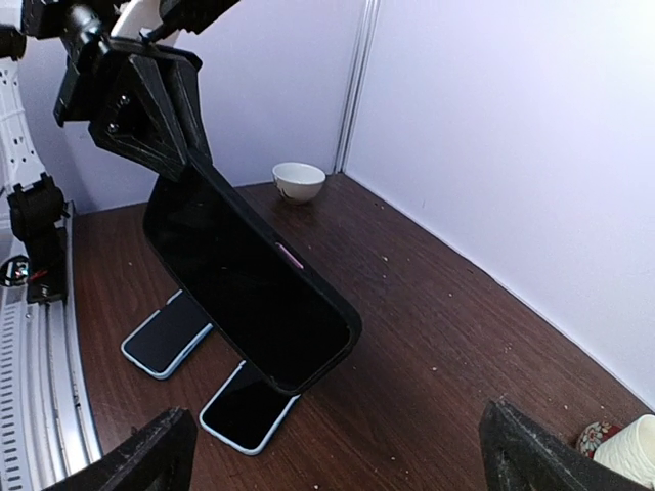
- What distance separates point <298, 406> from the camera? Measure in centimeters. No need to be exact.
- 36 centimeters.
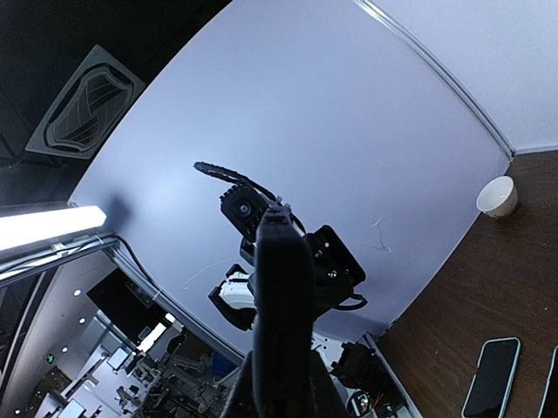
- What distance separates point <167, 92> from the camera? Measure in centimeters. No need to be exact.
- 72 centimeters.
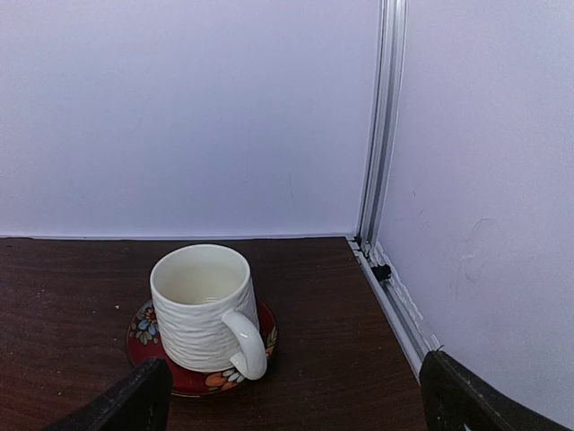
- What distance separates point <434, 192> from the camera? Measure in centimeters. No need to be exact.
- 35 centimeters.
